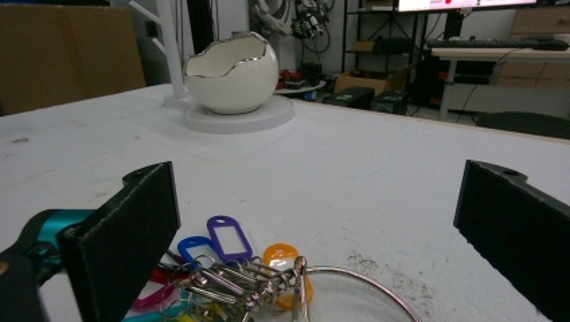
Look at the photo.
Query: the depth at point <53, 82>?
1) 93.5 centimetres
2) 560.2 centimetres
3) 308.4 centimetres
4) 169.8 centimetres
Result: 4) 169.8 centimetres
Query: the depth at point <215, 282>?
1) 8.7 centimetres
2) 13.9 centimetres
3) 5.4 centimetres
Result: 2) 13.9 centimetres
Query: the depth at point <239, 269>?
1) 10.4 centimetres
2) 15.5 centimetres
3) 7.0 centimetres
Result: 2) 15.5 centimetres
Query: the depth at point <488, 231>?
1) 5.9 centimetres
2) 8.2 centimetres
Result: 2) 8.2 centimetres
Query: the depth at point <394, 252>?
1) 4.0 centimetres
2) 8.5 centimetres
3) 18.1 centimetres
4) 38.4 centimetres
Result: 3) 18.1 centimetres
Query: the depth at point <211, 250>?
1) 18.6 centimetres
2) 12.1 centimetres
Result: 1) 18.6 centimetres
